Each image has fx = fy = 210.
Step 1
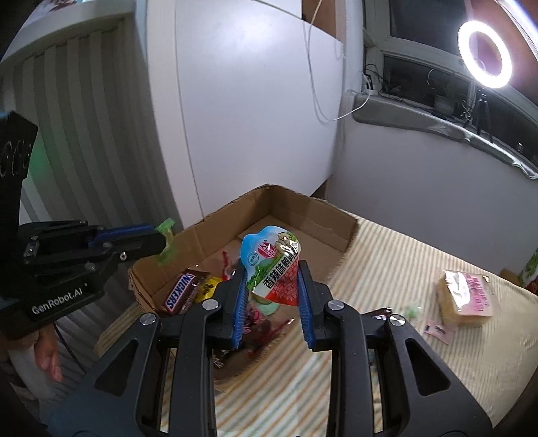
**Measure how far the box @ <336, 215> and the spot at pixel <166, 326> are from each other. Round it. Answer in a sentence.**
That's roughly 26cm.

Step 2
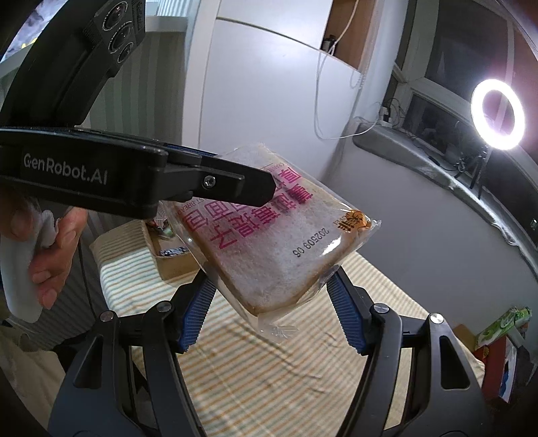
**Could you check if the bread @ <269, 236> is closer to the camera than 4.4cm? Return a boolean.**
false

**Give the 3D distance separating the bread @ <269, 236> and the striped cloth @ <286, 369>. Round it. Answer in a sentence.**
They're about 23cm apart.

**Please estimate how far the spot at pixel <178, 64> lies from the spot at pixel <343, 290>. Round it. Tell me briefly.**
42cm

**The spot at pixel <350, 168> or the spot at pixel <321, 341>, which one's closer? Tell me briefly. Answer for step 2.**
Closer: the spot at pixel <321, 341>

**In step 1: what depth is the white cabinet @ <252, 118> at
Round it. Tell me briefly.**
About 32cm.

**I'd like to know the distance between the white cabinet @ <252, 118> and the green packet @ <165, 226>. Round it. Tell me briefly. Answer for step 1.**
Roughly 24cm in a straight line.

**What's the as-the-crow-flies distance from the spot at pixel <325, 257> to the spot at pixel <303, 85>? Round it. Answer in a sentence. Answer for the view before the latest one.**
They're about 38cm apart.

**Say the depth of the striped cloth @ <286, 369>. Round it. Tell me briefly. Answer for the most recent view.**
22cm or so.

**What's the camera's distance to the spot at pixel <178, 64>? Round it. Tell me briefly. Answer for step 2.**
Estimated at 29cm.

